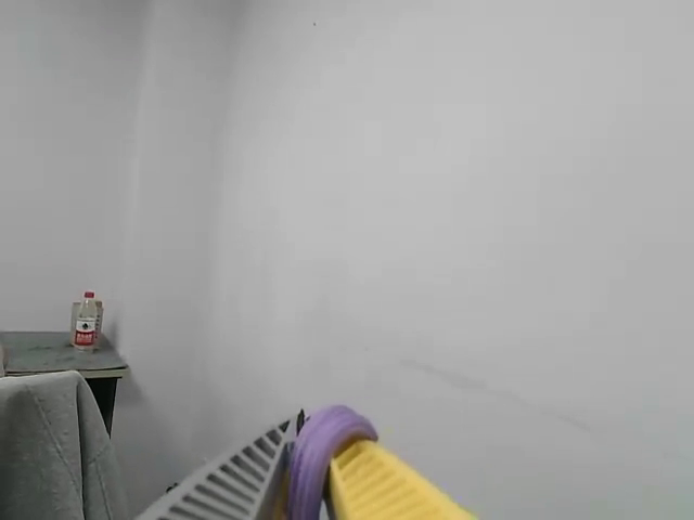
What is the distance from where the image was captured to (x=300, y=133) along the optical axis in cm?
151.8

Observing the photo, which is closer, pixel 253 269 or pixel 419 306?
pixel 419 306

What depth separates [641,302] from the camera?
2.433 ft

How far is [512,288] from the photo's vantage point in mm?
920

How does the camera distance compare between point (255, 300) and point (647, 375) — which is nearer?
point (647, 375)

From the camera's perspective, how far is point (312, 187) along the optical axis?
1.463 metres

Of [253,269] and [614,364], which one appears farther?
[253,269]

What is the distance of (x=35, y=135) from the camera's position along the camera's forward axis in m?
1.833

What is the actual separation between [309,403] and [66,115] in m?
1.412

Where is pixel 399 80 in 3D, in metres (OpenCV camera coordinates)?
(0.154, -0.419, 1.183)

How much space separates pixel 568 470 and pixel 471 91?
728 mm

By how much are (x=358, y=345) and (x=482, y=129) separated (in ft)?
1.990

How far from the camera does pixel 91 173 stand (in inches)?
76.29

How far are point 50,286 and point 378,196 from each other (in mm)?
1426

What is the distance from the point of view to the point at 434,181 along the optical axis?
3.563 feet

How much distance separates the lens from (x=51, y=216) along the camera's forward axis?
6.190 ft

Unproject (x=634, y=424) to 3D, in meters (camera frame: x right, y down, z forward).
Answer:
(0.448, 0.252, 0.739)

